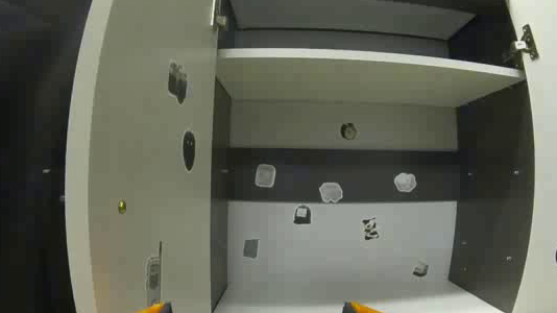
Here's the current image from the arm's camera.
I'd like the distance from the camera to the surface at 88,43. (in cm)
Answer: about 15.6 cm
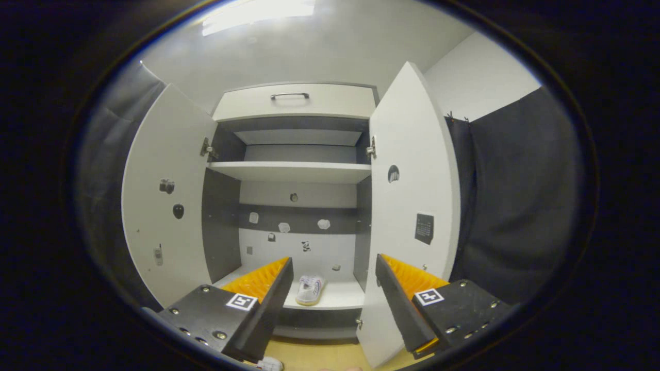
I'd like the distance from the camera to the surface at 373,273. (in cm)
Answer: about 33.6 cm
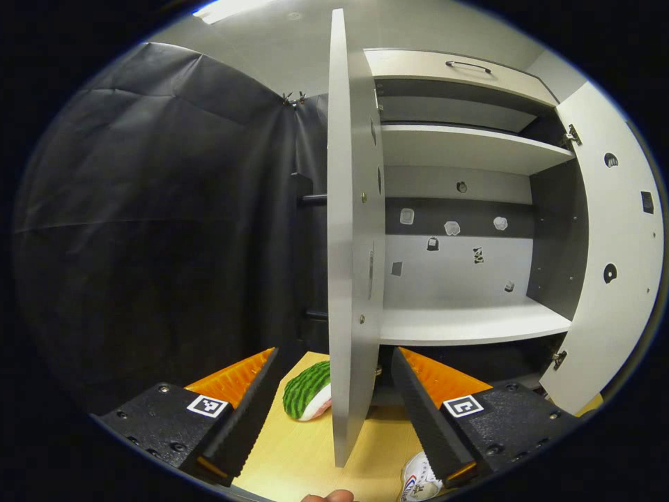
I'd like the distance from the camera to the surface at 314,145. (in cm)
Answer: about 89.1 cm
